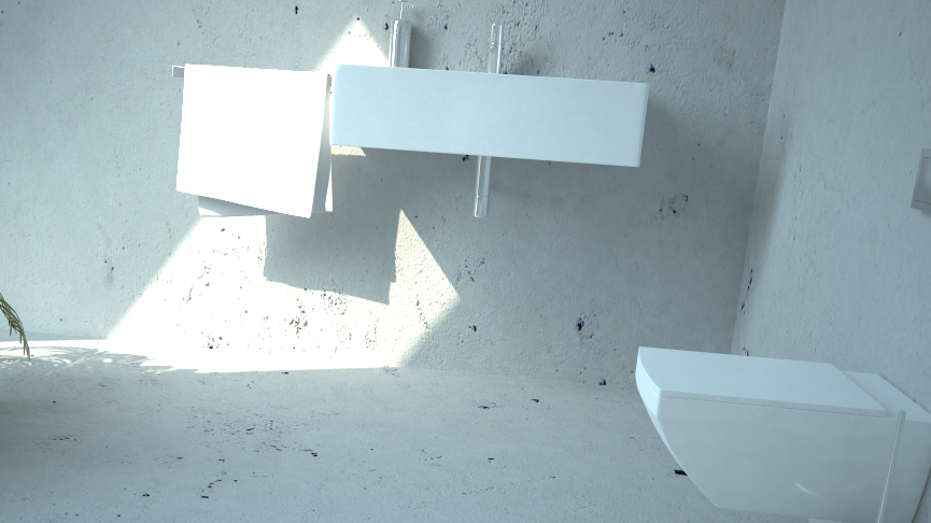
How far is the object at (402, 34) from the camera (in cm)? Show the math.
Endpoints: (403, 0), (399, 67)
Real size ≈ 19.2 cm
Size in pixels = √((403 - 399)² + (67 - 0)²) = 67 px
Focal length ≈ 950 px
Depth = focal length · real size / size in pixels = 950 · 19.2 / 67 = 272.2 cm
